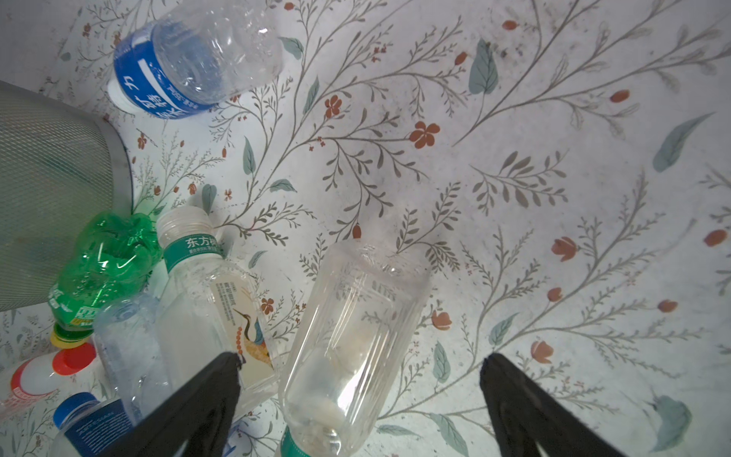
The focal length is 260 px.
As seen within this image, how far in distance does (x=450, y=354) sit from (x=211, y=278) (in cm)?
17.9

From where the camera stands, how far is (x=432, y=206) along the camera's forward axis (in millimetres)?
173

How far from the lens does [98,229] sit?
9.12 inches

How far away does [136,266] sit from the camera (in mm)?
249

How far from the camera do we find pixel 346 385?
0.424 ft

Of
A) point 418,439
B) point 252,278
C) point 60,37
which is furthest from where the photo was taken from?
point 60,37

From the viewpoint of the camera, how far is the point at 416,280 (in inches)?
6.91

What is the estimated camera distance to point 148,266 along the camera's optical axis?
0.259 m

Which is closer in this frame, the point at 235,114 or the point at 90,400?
the point at 235,114

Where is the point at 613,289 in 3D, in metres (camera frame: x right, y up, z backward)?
(0.136, -0.033, -0.138)

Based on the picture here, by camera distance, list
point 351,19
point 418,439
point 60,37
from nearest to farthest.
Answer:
point 418,439, point 351,19, point 60,37

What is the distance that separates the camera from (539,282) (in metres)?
0.150

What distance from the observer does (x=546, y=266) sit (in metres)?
0.149

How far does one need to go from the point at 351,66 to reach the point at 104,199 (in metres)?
0.293

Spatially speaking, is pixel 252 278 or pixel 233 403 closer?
pixel 233 403

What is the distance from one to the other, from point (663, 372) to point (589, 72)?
0.502 feet

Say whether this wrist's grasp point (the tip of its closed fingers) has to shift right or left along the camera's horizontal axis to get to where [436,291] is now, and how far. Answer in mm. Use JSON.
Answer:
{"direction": "right", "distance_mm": 49}

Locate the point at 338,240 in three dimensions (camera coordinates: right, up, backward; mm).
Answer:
(-19, -12, -198)

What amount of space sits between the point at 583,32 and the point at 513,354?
179mm

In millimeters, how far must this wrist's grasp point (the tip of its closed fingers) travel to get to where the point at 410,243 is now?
97

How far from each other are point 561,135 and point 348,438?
195mm

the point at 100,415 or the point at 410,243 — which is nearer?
the point at 410,243

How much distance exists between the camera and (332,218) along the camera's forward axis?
20.0 cm

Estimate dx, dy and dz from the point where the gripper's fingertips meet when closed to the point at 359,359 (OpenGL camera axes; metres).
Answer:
(-0.002, -0.012, -0.031)

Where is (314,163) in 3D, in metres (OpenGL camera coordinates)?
(-0.039, 0.046, -0.208)

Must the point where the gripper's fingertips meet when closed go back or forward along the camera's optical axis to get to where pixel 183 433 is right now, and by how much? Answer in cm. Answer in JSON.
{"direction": "back", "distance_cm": 2.8}

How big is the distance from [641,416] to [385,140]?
20.5 cm
